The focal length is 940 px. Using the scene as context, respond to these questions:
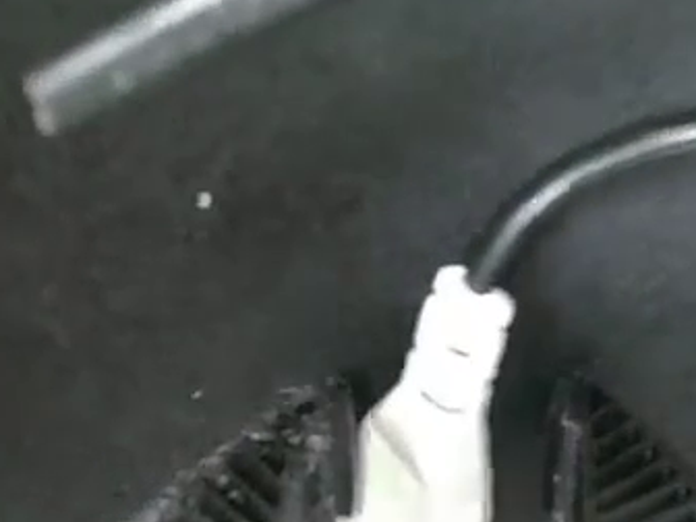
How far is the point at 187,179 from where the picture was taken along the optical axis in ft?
0.36

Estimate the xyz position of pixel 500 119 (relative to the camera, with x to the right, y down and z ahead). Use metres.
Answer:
(0.017, -0.016, 0.104)

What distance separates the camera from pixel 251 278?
0.12 m

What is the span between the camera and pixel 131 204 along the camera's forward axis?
4.44 inches

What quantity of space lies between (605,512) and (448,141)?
0.144 ft

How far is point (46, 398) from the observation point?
128 mm

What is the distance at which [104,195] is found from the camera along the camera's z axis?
0.11 meters

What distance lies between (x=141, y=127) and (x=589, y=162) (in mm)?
50

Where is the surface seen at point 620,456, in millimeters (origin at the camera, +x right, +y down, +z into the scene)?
(31, 22, 105)

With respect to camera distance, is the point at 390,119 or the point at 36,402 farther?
the point at 36,402

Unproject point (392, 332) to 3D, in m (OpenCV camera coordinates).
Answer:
(0.006, 0.009, 0.118)

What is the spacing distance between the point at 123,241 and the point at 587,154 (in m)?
0.06

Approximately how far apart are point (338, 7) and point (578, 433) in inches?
2.18

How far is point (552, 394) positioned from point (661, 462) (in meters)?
0.02

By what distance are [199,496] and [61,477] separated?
39mm

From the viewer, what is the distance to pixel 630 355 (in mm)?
117

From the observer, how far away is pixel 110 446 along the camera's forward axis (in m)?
0.13

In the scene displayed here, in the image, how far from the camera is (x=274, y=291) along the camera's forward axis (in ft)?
0.38

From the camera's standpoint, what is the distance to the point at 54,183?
11.3 cm

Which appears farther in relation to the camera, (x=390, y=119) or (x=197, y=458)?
(x=197, y=458)
